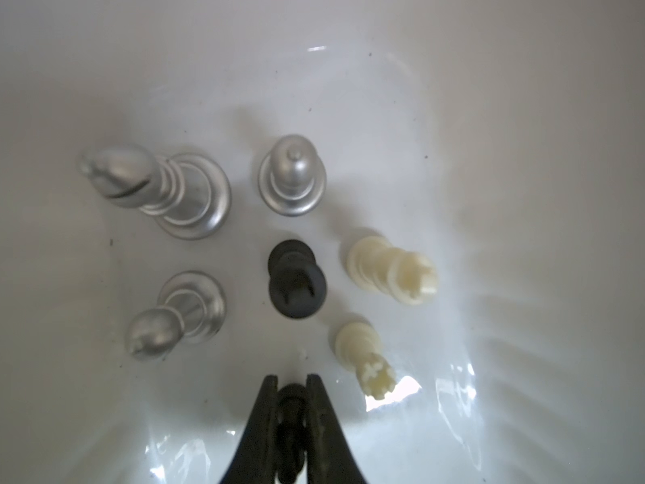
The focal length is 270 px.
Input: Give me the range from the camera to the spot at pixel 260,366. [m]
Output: 0.107 metres.
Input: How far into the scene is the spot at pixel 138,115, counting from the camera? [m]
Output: 0.096 metres.
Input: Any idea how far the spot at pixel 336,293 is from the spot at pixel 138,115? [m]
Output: 0.100 metres.
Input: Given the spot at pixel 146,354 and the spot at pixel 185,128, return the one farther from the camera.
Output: The spot at pixel 185,128.
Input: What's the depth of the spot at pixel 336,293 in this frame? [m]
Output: 0.109 metres.
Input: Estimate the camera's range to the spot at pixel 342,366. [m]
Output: 0.106 metres.
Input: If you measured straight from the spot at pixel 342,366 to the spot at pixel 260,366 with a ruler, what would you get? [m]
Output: 0.033 metres.
